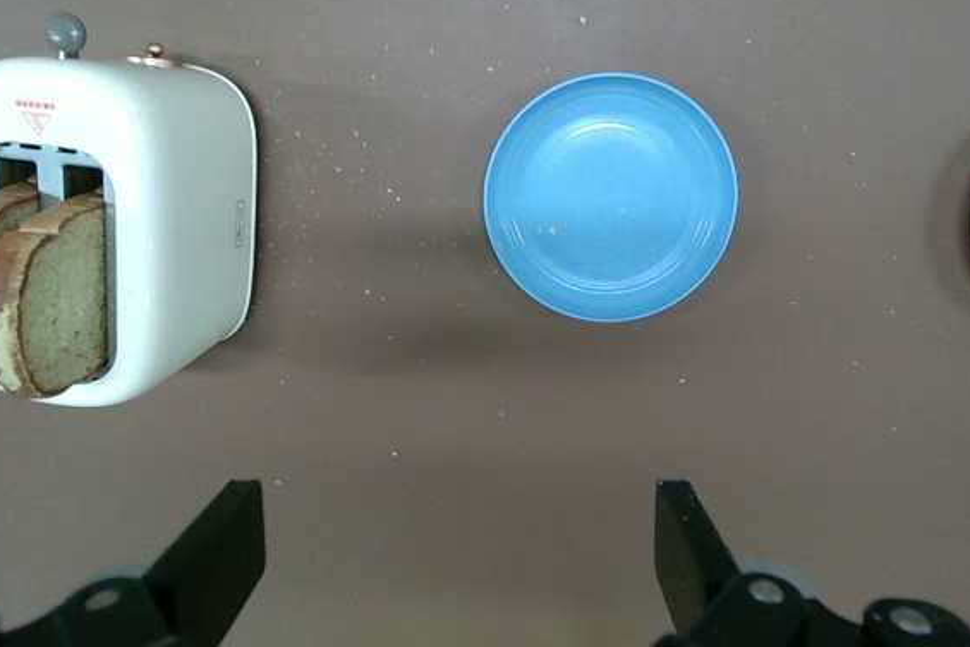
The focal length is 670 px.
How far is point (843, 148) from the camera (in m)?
0.532
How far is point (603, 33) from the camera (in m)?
0.522
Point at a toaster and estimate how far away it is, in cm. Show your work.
Pixel: (151, 127)
Opposite edges: (53, 57), (195, 357)
Span in pixels = √((195 − 53)² + (357 − 57)²) = 332 px
Real span ≈ 22.0 cm
Depth = focal length × real span / span in pixels = 670 × 22.0 / 332 = 44.4 cm
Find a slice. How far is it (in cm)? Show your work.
Pixel: (45, 302)
Opposite edges: (42, 211), (48, 395)
Span in pixels = √((48 − 42)² + (395 − 211)²) = 184 px
Real span ≈ 10.4 cm
Depth = focal length × real span / span in pixels = 670 × 10.4 / 184 = 37.9 cm
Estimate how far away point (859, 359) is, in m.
0.569
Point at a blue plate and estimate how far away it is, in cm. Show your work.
Pixel: (610, 193)
Opposite edges: (485, 197), (737, 197)
Span in pixels = 737 − 485 = 252 px
Real span ≈ 19.9 cm
Depth = focal length × real span / span in pixels = 670 × 19.9 / 252 = 52.9 cm
